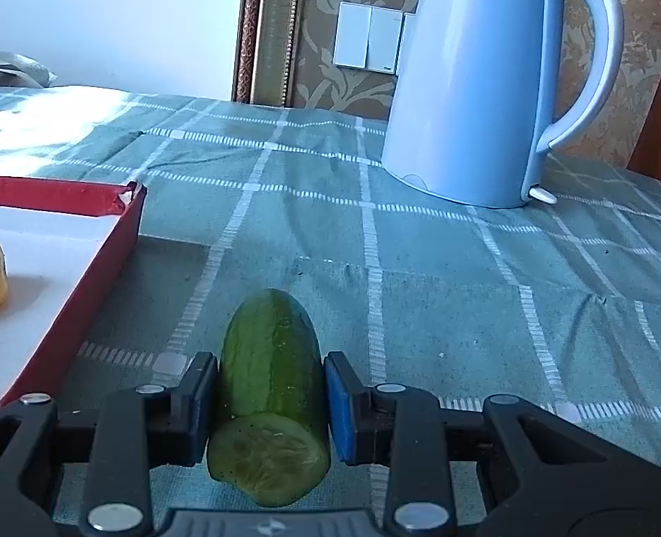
Report the depth value at the blue kettle at pixel (491, 69). Reply in plain English. -> It's roughly 391 millimeters from the lens.
Guess how far the tray at pixel (107, 257) is from the lens. Reply in plain English. -> 223 millimeters.
What's the camera depth reading for the spot at (551, 154)? Reply in plain English. -> Depth: 642 millimeters.
Length of the straight line joining the blue kettle at pixel (491, 69) and the tray at pixel (107, 257)? Reply in plain English. -> My estimate is 329 millimeters.
Estimate depth: the spot at (417, 294). Reply in plain English. -> 287 millimeters from the camera.
